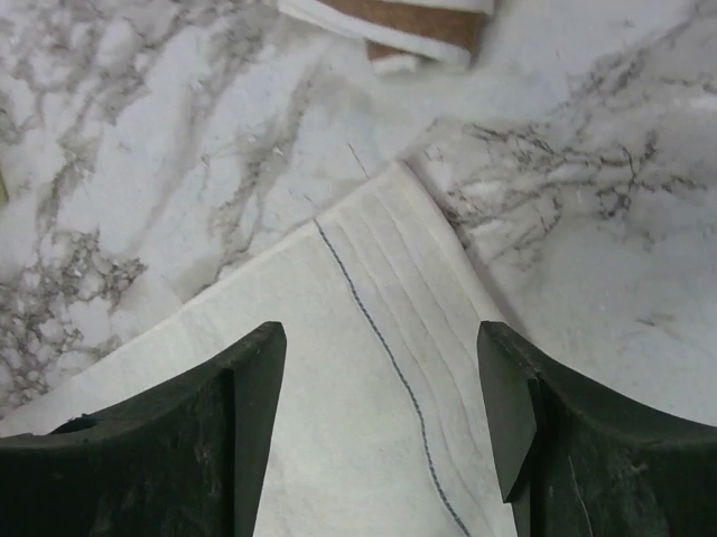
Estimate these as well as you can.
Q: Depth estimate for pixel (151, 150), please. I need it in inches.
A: Roughly 13.1 inches.
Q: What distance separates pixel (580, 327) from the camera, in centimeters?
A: Roughly 20.6 centimeters.
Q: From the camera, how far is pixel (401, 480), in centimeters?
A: Roughly 28.0 centimeters.
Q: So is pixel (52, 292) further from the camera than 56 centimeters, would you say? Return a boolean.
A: False
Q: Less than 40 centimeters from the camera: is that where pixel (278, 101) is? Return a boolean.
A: True
